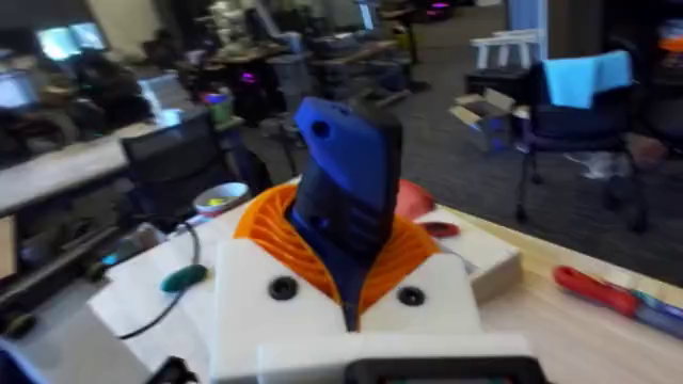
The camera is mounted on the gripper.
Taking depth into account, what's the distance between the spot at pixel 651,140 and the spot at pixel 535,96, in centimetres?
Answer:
Estimated: 133.5cm.
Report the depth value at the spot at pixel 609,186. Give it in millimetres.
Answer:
2286mm.
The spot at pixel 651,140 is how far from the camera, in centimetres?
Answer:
Close to 269.7cm.
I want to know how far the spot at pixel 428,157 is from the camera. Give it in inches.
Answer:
About 124.2in.
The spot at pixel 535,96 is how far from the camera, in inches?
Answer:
I'd estimate 79.3in.
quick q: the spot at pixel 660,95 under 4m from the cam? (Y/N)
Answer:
Y
